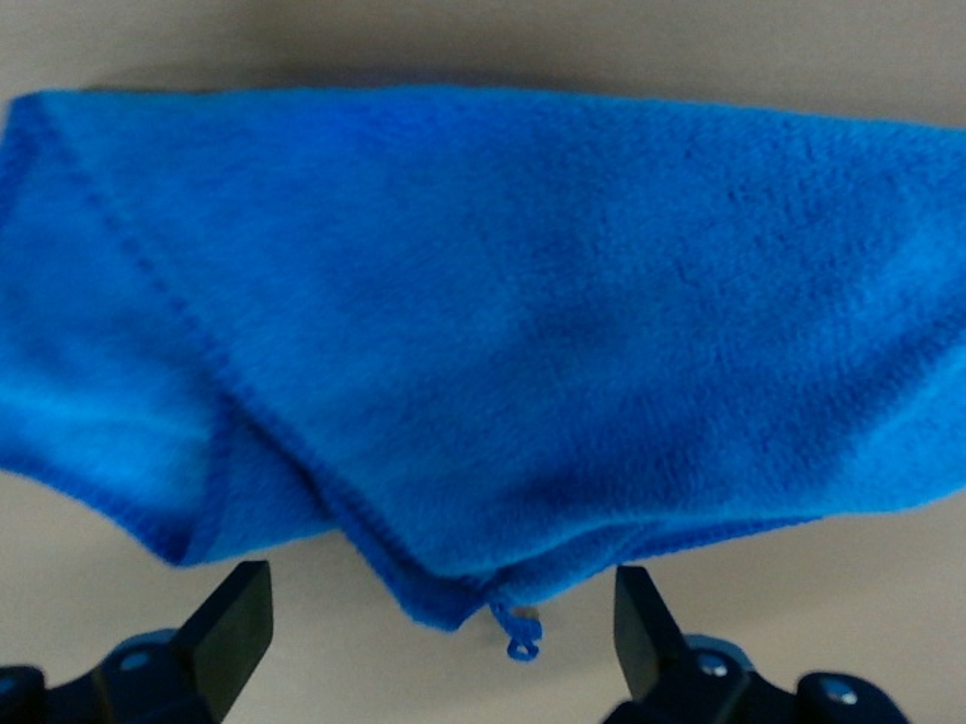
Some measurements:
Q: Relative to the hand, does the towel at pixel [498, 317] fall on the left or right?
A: Right.
